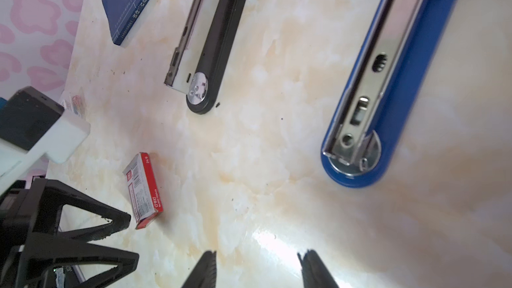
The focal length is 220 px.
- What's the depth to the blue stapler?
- 103 millimetres
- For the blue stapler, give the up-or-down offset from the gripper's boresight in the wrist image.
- 65 millimetres up
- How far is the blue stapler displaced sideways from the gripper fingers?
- 63 millimetres right
